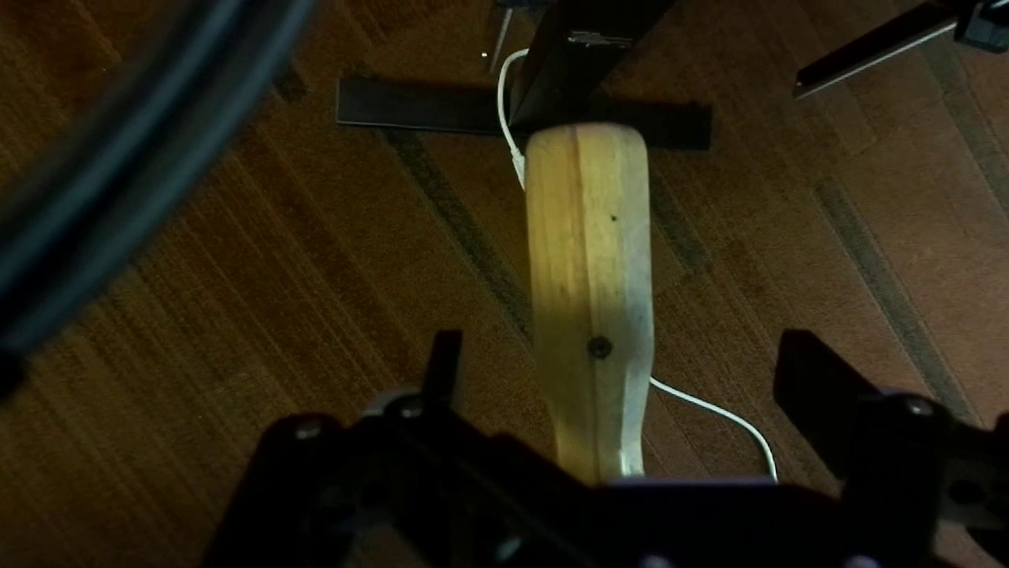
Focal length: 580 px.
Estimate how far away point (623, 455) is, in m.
0.167
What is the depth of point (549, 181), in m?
0.161
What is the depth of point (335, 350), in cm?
99.5
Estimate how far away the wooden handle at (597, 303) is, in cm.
16.7
